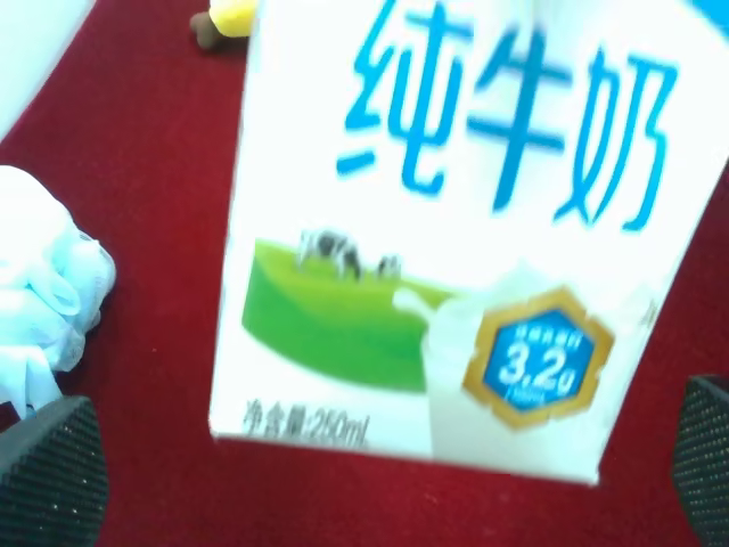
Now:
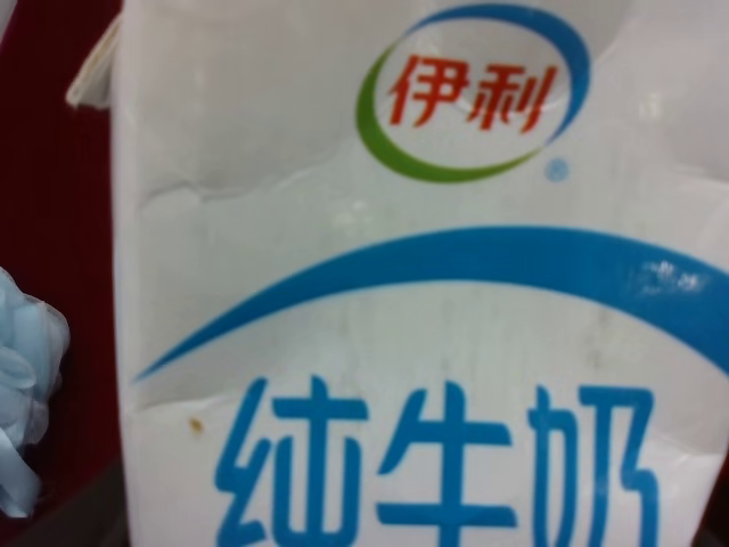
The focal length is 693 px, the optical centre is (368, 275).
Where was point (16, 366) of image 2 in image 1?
[65, 294]
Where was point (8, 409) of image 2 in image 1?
[51, 331]
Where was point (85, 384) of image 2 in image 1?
[122, 325]
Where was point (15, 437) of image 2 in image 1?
[52, 358]
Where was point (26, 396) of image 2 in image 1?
[68, 322]
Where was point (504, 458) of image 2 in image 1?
moved
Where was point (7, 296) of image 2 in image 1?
[66, 230]
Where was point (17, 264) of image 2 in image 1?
[75, 209]
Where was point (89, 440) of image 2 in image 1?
[117, 376]
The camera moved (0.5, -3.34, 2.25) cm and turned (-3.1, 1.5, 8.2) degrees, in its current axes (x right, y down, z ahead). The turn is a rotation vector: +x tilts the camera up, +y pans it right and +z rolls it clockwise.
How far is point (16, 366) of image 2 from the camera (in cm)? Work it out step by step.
In image 1: (65, 294)
Lens distortion: small
With the camera's turn undone = (65, 294) rotated by (3.1, -1.5, -8.2) degrees = (47, 301)
Disparity in y = 301 − 366 = -65 px
Pixels from centre = 301 − 275 = 26 px
Depth = (focal length × move down − pixels from centre × move ahead) ÷ disparity = (693 × (-3.34) − 26 × 2.25) ÷ (-65) = (-2314.62 − 58.5) ÷ (-65) = -2373.12 ÷ (-65) = 36.5 cm
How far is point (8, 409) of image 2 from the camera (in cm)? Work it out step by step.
In image 1: (51, 331)
Lens distortion: small
With the camera's turn undone = (51, 331) rotated by (3.1, -1.5, -8.2) degrees = (39, 340)
Disparity in y = 340 − 409 = -69 px
Pixels from centre = 340 − 275 = 65 px
Depth = (focal length × move down − pixels from centre × move ahead) ÷ disparity = (693 × (-3.34) − 65 × 2.25) ÷ (-69) = (-2314.62 − 146.25) ÷ (-69) = -2460.87 ÷ (-69) = 35.7 cm
